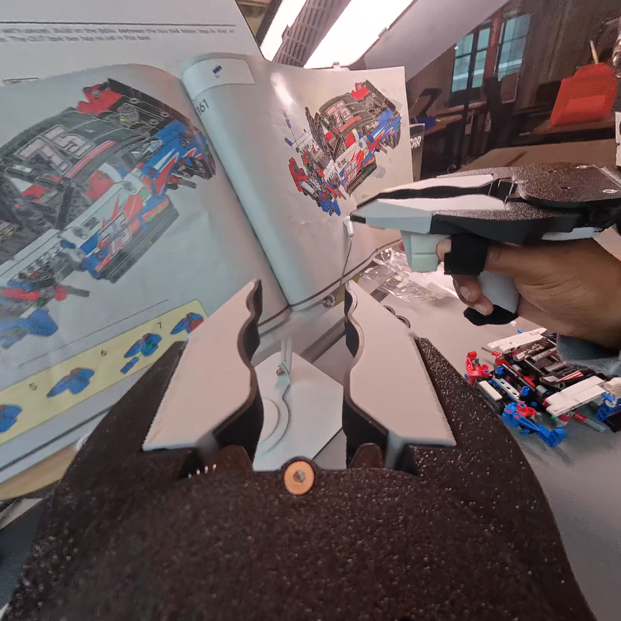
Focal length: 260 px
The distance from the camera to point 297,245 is 21.5 centimetres.
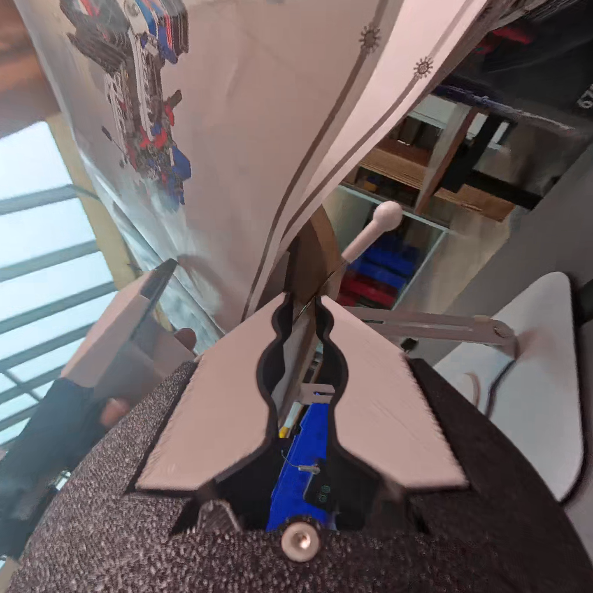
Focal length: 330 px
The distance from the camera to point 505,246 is 35.1 centimetres.
